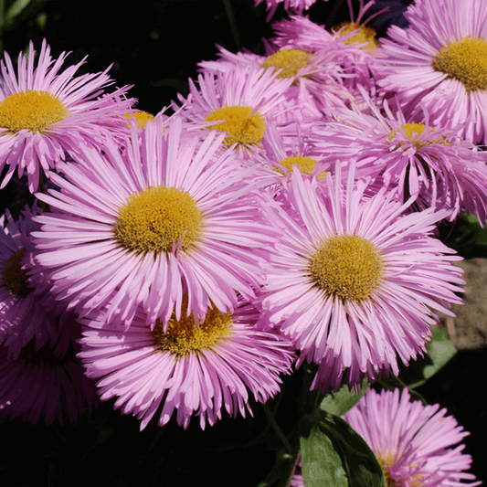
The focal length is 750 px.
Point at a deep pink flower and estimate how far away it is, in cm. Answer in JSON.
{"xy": [185, 365], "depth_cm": 15.5}
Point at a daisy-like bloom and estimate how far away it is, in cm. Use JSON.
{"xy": [153, 227], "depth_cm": 15.7}
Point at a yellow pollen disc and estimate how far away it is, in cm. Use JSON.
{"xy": [158, 220], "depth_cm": 15.6}
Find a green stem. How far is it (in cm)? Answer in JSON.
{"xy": [277, 428], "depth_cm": 19.4}
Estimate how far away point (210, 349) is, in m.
0.158
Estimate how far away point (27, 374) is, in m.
0.192
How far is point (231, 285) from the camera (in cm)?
14.6
